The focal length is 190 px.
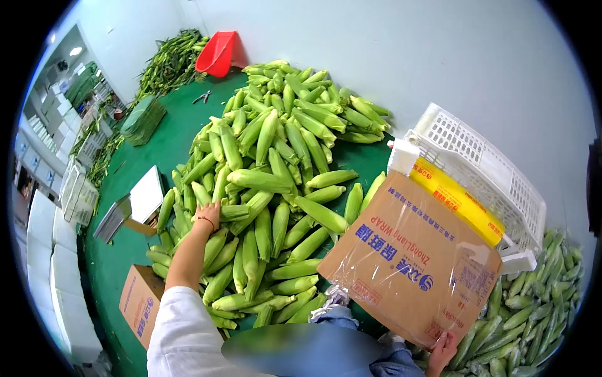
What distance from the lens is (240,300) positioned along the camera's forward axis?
1.789 feet

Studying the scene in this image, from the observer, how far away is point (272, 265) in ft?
2.097

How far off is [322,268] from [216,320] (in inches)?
20.15

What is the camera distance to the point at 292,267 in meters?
0.639

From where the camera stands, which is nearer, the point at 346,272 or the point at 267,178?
the point at 346,272

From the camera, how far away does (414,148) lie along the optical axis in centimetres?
41.6

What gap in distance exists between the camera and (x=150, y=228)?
0.735 meters

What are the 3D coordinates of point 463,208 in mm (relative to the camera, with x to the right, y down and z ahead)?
(465, 61, 436)

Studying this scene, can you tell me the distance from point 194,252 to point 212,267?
1.047 feet

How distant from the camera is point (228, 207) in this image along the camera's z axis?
0.599 meters

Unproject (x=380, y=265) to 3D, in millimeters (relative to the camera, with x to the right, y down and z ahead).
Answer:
(170, 179, 401)

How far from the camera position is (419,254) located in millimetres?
399

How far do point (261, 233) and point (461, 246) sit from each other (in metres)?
0.637

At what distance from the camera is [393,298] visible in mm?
364

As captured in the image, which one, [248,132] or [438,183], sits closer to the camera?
[438,183]

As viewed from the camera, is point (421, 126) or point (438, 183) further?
point (438, 183)

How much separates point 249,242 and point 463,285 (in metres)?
0.685

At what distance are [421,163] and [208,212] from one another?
2.206 feet

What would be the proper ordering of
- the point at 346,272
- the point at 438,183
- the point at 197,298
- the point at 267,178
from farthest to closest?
the point at 267,178 > the point at 438,183 > the point at 346,272 > the point at 197,298

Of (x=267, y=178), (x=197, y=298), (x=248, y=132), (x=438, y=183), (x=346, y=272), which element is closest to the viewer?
(x=197, y=298)

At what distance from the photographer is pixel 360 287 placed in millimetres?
386

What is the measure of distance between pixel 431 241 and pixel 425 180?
188 mm

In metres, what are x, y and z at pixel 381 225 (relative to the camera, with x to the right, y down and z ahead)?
(0.179, 0.091, 0.443)
